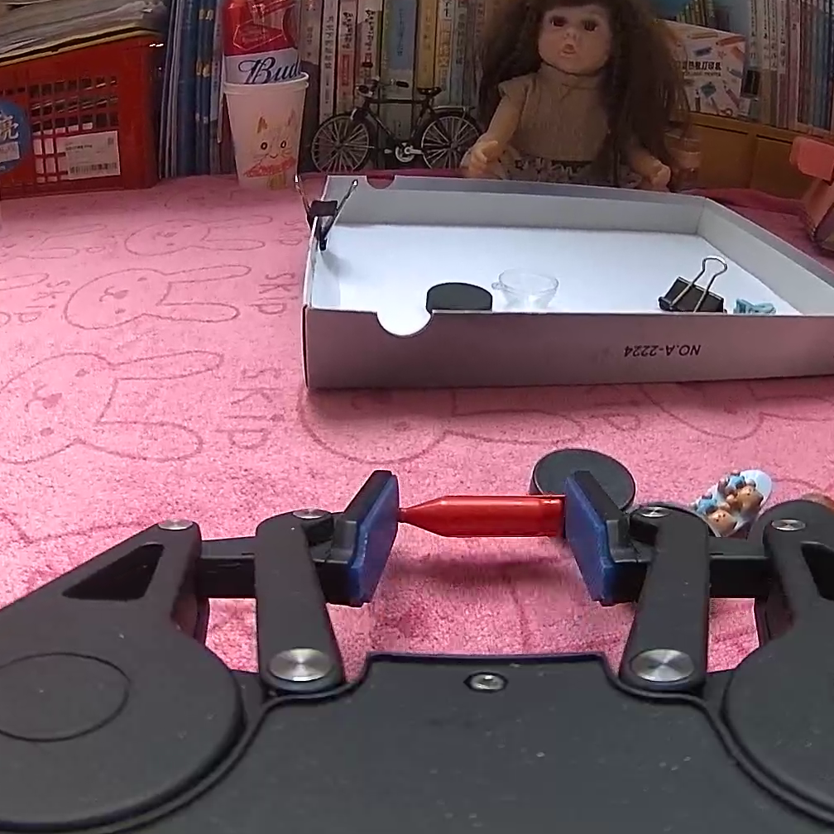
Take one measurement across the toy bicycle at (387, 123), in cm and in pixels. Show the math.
Actual size: about 15.6 cm
Edge pixels: (318, 126), (475, 121)
Apparent size = sqrt((475 - 318)^2 + (126 - 121)^2) = 157 px
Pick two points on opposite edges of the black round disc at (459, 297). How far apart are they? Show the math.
Actual size: about 3.3 cm
Edge pixels: (426, 297), (491, 297)
Apparent size = 491 - 426 = 65 px
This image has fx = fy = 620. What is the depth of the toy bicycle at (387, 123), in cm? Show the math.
Distance from the camera = focal length * actual size / apparent size = 620 * 15.6 / 157 = 61.6 cm
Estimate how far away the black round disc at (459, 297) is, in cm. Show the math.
Distance from the camera = focal length * actual size / apparent size = 620 * 3.3 / 65 = 31.5 cm
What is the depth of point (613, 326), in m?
0.246
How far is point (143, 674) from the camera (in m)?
0.051
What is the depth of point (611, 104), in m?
0.513
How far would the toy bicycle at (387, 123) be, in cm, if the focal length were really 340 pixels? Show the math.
Distance from the camera = focal length * actual size / apparent size = 340 * 15.6 / 157 = 33.8 cm
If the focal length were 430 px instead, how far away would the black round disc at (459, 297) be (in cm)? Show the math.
Distance from the camera = focal length * actual size / apparent size = 430 * 3.3 / 65 = 21.8 cm
